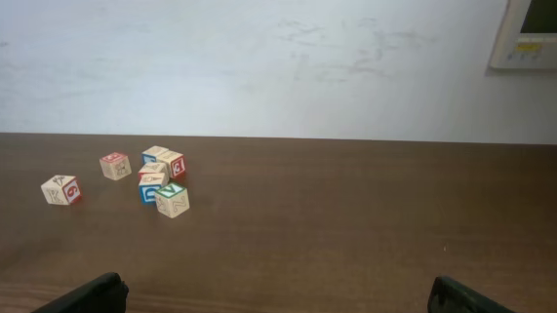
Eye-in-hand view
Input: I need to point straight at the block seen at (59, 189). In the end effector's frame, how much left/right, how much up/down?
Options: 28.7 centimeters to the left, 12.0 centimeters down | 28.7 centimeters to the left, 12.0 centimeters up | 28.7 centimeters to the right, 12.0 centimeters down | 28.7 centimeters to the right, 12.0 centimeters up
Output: 28.7 centimeters to the left, 12.0 centimeters down
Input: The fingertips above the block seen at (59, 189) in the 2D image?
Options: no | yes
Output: no
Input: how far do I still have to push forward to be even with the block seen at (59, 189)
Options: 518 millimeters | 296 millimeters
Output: 296 millimeters
